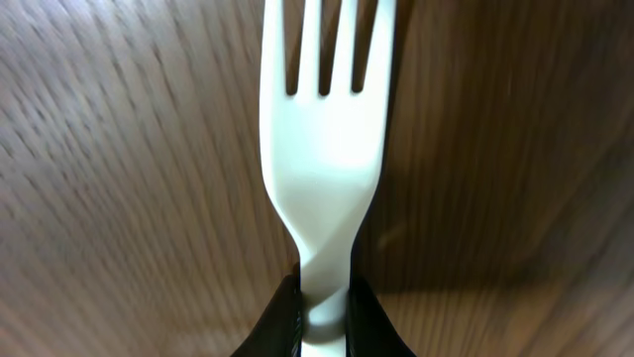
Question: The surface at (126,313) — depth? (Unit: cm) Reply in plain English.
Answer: The depth at the surface at (126,313) is 10.9 cm.

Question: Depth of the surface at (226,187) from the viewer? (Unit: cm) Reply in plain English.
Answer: The estimated depth of the surface at (226,187) from the camera is 7.7 cm.

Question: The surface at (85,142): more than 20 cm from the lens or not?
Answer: No

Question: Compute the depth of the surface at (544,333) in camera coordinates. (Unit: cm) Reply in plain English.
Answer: The surface at (544,333) lies at roughly 11.6 cm from the camera.

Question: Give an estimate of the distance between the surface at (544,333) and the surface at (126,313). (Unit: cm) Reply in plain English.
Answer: Measured point to point, the surface at (544,333) and the surface at (126,313) are 14.9 cm apart.

